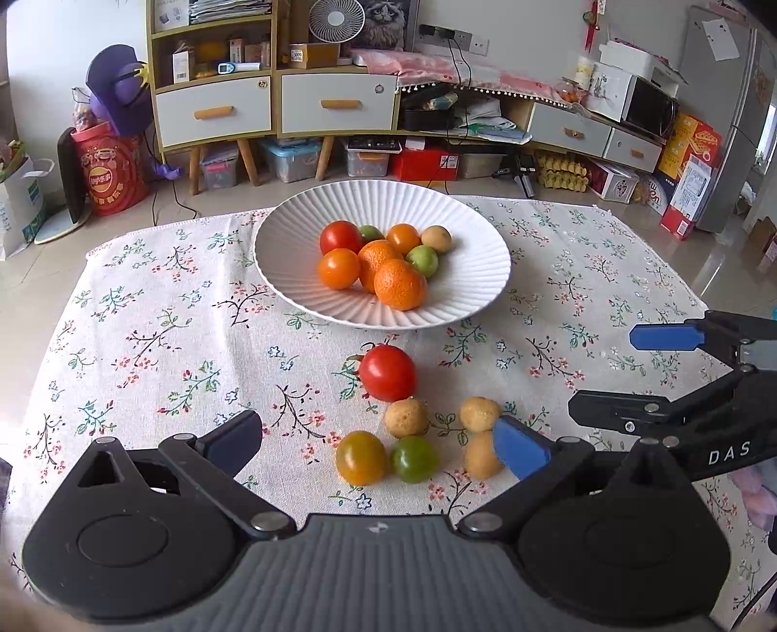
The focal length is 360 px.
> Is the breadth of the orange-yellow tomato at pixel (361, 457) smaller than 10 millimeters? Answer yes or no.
No
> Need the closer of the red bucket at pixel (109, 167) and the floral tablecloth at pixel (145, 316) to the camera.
The floral tablecloth
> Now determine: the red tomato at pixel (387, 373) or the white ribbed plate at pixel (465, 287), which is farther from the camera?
The white ribbed plate
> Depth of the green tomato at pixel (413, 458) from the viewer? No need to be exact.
18 centimeters
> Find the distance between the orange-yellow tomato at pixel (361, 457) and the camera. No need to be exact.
18 centimeters
